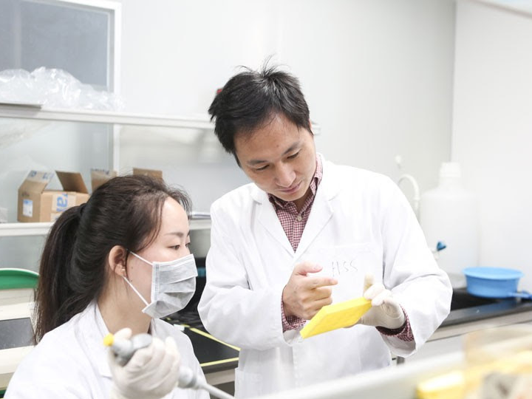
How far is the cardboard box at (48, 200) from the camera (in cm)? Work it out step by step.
Edges: (17, 196), (89, 196)
True span ≈ 26.6 cm
Span in the image = 89 - 17 = 72 px
Focal length ≈ 610 px
Depth = focal length · true span / span in the image = 610 · 26.6 / 72 = 225.4 cm
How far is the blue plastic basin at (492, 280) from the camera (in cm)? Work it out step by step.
Edges: (463, 272), (522, 276)
True span ≈ 28.5 cm
Span in the image = √((522 - 463)² + (276 - 272)²) = 59 px
Depth = focal length · true span / span in the image = 610 · 28.5 / 59 = 294.7 cm
